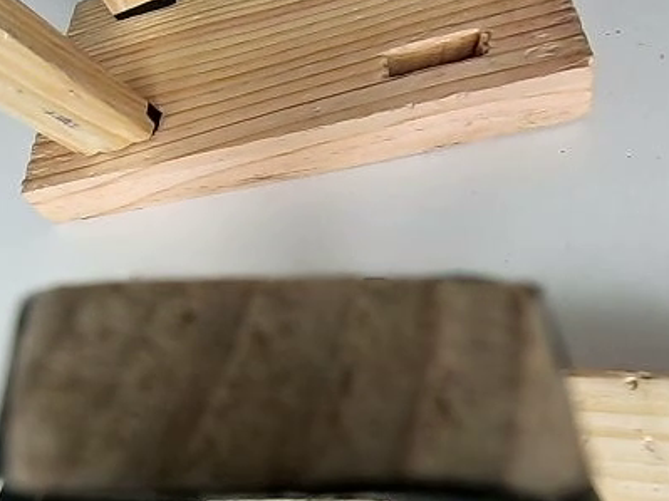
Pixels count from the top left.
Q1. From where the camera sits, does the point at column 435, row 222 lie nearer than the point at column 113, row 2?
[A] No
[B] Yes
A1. B

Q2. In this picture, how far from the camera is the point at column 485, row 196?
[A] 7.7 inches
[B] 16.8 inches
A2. A

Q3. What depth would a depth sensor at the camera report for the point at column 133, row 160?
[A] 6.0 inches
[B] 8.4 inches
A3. B

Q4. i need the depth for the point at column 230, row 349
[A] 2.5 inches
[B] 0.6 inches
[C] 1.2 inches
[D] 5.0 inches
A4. A

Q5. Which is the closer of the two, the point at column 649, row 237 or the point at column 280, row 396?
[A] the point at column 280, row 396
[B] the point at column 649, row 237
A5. A

